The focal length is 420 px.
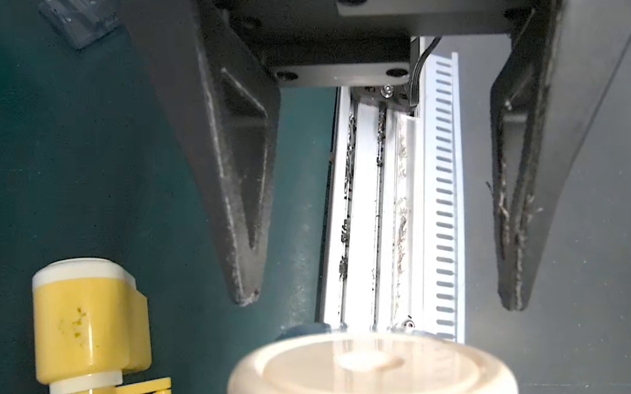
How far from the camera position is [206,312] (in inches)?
13.10

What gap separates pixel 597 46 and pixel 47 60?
424mm

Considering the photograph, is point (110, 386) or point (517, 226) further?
point (110, 386)

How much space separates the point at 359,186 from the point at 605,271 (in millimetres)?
269

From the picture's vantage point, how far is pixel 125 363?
0.25 metres

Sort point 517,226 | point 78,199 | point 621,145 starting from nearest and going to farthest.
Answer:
1. point 517,226
2. point 78,199
3. point 621,145

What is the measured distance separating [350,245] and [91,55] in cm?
27.2

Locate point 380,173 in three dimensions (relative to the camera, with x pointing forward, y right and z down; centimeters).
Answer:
(40.2, 6.5, -2.0)

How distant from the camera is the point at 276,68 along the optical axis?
0.468ft

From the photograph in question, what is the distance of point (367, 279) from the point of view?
0.36 metres

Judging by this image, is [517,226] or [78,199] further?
[78,199]

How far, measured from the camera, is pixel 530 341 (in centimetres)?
35.3

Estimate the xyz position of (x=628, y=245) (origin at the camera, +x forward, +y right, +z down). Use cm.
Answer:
(40.7, 33.6, 4.8)

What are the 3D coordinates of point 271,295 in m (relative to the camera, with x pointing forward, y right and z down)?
(0.345, -0.035, 0.077)

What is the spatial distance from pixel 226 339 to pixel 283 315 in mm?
47

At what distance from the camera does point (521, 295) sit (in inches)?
4.06

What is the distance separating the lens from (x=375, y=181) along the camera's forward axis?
0.40 metres

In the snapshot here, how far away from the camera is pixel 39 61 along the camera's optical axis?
0.39 metres

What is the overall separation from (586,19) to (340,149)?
1.047 feet

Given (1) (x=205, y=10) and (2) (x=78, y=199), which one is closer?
(1) (x=205, y=10)

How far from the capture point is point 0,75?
38.3cm

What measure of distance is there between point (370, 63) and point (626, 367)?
405mm

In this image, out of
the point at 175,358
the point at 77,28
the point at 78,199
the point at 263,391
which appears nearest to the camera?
the point at 263,391
